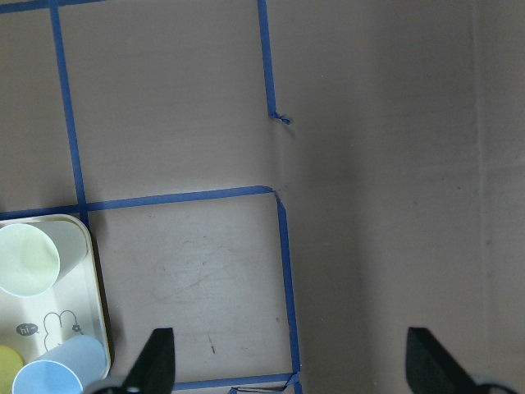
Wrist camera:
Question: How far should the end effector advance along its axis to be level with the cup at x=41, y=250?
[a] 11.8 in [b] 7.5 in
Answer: a

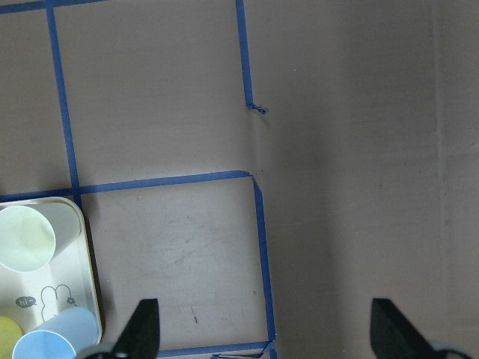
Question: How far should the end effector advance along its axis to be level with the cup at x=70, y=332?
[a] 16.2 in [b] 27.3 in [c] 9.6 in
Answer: c

